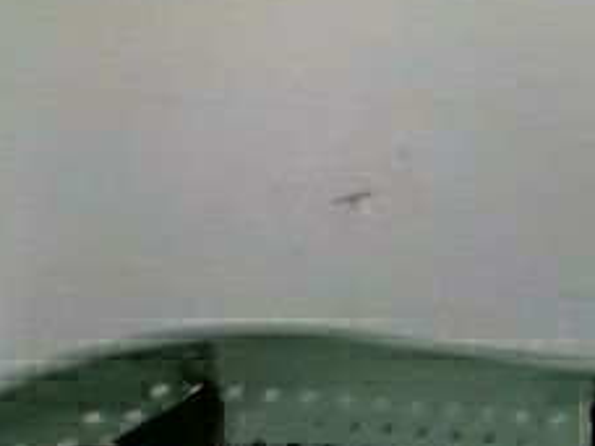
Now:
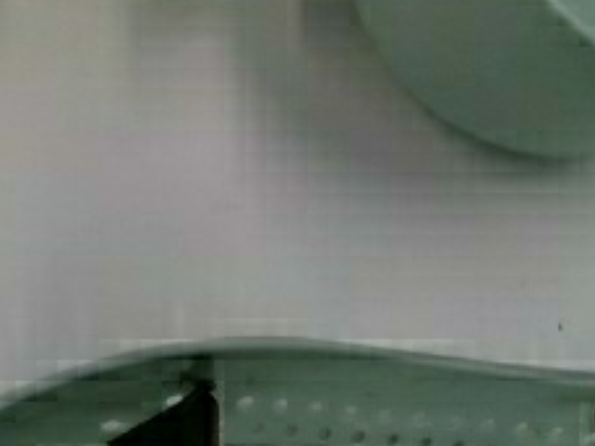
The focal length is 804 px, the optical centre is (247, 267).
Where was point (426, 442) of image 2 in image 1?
moved
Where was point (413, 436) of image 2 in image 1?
moved
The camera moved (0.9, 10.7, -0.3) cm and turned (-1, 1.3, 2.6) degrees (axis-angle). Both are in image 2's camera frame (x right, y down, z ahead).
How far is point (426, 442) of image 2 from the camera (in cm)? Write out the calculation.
Match in image 1: it moved, so can't triangulate
Depth ≈ 19.4 cm
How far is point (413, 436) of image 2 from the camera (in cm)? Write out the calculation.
Match in image 1: it moved, so can't triangulate
Depth ≈ 19.5 cm
